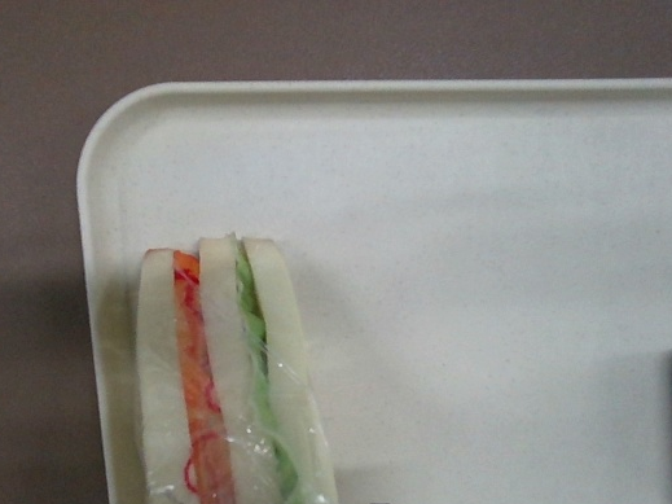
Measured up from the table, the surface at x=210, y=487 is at 7.4cm.
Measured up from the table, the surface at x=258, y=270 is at 2.0cm.
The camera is 18.6cm above the table.
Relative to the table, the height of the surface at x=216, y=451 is 6.9cm.
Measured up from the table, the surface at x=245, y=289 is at 2.6cm.
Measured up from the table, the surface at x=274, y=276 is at 2.2cm.
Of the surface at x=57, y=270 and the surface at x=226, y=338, the surface at x=226, y=338 is higher.
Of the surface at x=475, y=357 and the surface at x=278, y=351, the surface at x=475, y=357 is lower.
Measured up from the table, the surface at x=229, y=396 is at 5.8cm.
